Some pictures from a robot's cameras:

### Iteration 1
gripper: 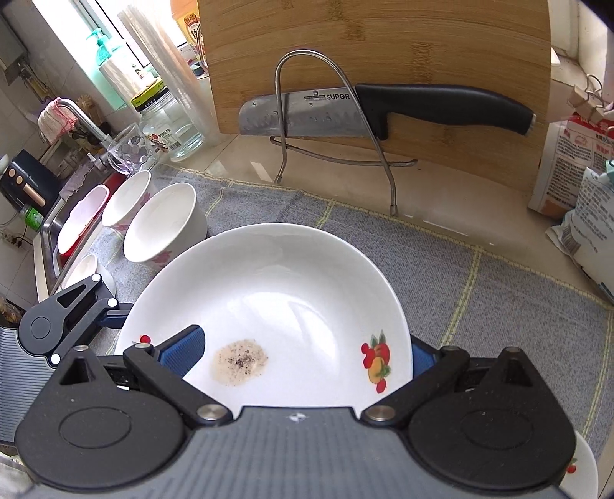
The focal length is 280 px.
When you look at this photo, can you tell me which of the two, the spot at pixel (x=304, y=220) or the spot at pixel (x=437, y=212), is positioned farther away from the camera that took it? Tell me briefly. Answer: The spot at pixel (x=304, y=220), I'd say.

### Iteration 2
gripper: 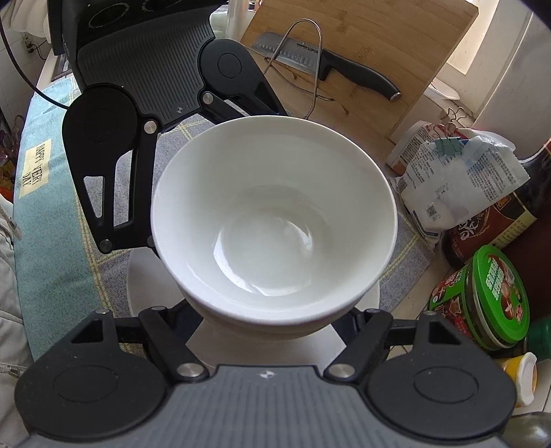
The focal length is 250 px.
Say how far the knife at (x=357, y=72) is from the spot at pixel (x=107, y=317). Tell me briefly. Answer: Roughly 351mm in a straight line.
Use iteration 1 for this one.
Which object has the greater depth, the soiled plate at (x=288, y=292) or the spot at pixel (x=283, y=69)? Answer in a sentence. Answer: My answer is the spot at pixel (x=283, y=69).
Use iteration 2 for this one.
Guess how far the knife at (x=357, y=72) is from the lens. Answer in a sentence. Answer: That's 265mm.
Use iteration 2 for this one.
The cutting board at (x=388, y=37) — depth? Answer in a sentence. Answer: That's 233mm.
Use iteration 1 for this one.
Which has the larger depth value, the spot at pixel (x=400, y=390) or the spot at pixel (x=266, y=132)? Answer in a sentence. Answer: The spot at pixel (x=266, y=132) sits farther back.
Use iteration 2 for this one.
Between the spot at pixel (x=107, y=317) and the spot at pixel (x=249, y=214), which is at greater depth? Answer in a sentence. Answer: The spot at pixel (x=249, y=214) is the farther one.
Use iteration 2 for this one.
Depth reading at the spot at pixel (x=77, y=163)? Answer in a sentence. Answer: The spot at pixel (x=77, y=163) sits about 100mm away.
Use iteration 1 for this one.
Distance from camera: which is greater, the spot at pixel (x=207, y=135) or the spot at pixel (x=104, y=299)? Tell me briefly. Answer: Farther: the spot at pixel (x=207, y=135)
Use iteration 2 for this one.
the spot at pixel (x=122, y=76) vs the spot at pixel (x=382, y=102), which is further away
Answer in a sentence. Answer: The spot at pixel (x=382, y=102) is more distant.
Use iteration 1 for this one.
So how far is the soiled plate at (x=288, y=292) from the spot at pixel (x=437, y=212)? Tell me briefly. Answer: approx 164mm
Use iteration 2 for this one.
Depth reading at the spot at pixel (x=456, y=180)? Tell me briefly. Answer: Roughly 218mm.
